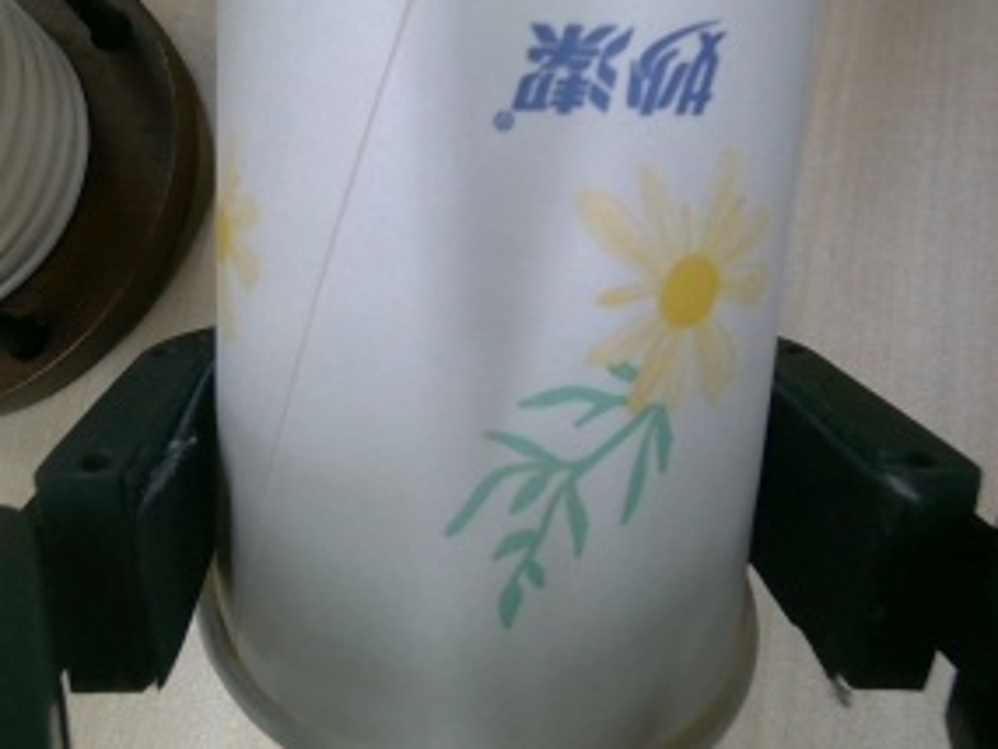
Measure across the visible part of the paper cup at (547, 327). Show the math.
Actual span: about 4.5 cm
Opposite edges: (223, 322), (776, 331)
Span in the image = sqrt((776 - 223)^2 + (331 - 322)^2) = 553 px
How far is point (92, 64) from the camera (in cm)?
15.3
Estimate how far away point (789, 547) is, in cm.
7.0
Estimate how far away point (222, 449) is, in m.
0.071
